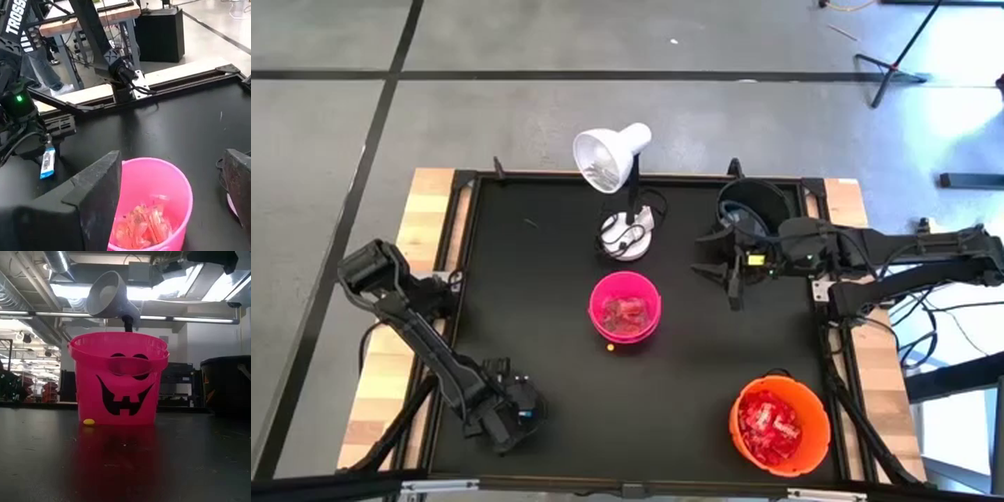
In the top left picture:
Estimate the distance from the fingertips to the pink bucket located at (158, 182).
approximately 28.2 cm
